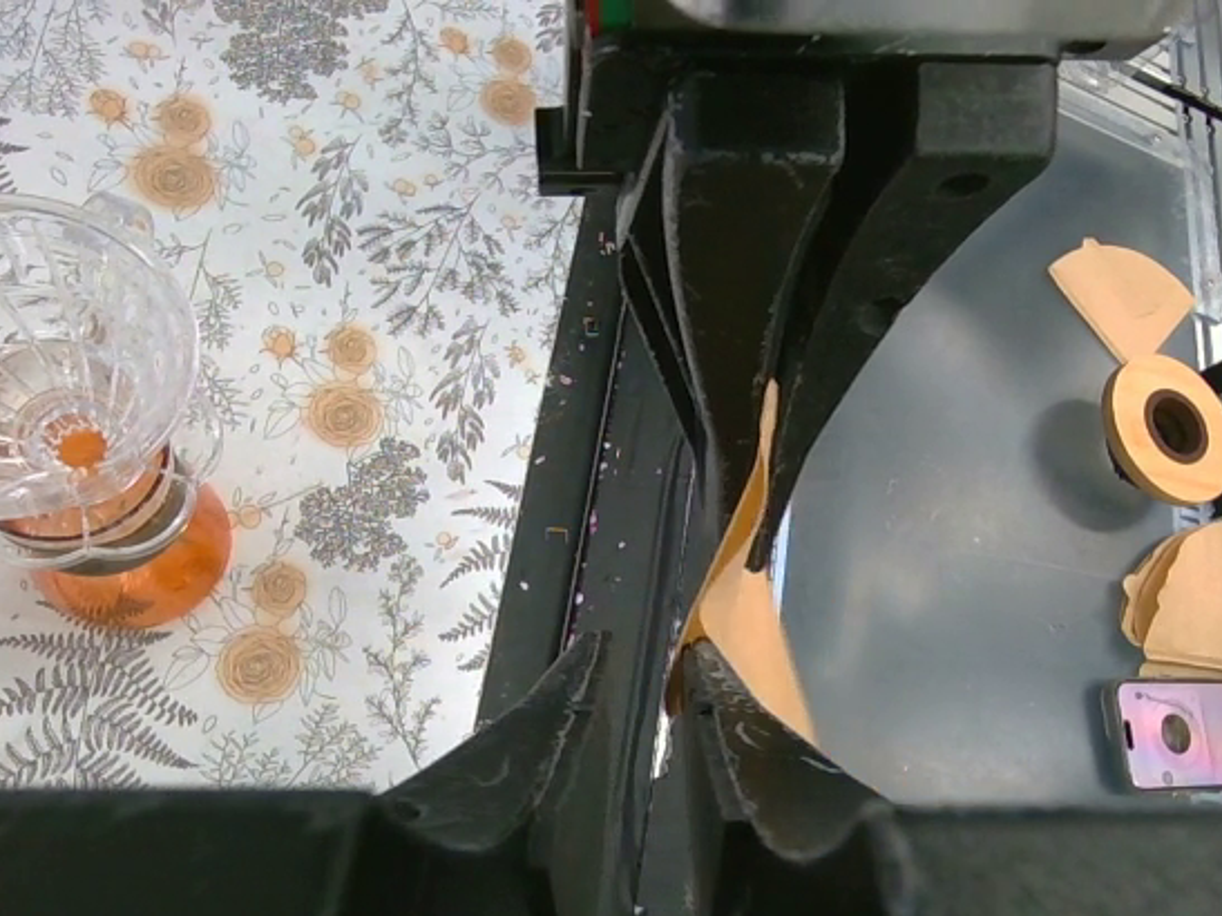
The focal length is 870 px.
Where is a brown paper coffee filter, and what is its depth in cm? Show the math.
Position in the image: (1131, 300)
Edge pixels: (1079, 250), (1168, 339)
Apparent size = √((1168 - 1079)² + (339 - 250)²) = 126 px
Physical size ≈ 10.8 cm
Depth = focal length · physical size / apparent size = 870 · 10.8 / 126 = 74.6 cm
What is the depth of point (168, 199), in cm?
49.5
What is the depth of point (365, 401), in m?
0.500
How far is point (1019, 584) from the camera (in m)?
0.618
